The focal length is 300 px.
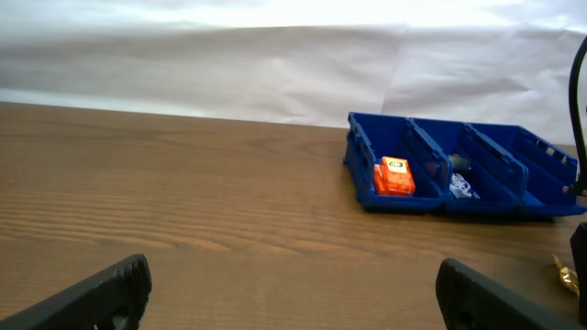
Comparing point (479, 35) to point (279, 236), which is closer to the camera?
point (279, 236)

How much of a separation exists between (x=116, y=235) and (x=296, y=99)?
0.397 m

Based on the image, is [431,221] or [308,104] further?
[308,104]

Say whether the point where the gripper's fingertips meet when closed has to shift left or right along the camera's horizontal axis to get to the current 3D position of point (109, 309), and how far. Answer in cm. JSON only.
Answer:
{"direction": "left", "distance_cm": 4.9}

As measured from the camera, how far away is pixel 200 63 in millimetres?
558

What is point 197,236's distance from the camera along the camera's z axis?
33.4 cm

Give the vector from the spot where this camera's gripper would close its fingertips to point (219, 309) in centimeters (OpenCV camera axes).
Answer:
(-6.0, 9.1, 16.5)

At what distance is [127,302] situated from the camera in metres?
0.088

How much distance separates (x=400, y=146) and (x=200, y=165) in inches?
12.64

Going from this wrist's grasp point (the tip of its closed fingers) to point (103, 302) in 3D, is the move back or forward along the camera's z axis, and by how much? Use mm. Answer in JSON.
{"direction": "back", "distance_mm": 19}

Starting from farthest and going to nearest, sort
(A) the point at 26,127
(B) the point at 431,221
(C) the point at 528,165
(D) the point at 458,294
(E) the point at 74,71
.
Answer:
1. (E) the point at 74,71
2. (A) the point at 26,127
3. (C) the point at 528,165
4. (B) the point at 431,221
5. (D) the point at 458,294

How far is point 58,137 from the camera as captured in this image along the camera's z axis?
49.6 centimetres

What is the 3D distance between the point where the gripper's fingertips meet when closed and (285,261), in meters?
0.227

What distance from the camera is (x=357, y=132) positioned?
421mm

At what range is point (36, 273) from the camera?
275mm

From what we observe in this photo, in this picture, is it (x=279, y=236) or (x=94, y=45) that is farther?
(x=94, y=45)

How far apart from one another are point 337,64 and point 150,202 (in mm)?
398

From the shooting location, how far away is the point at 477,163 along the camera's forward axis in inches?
17.48

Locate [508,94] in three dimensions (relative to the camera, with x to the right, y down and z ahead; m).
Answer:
(0.443, -0.142, 0.589)

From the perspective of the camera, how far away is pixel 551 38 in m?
0.536

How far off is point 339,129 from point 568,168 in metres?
0.360

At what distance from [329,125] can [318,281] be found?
1.267ft

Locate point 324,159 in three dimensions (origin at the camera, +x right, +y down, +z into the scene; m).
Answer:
(0.064, -0.012, 0.511)

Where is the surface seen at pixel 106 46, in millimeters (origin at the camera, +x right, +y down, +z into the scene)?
(-332, -221, 543)

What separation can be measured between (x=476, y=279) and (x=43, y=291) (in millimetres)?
333

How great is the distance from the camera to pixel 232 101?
1.952 feet

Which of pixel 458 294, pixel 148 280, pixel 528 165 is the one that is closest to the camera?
pixel 458 294
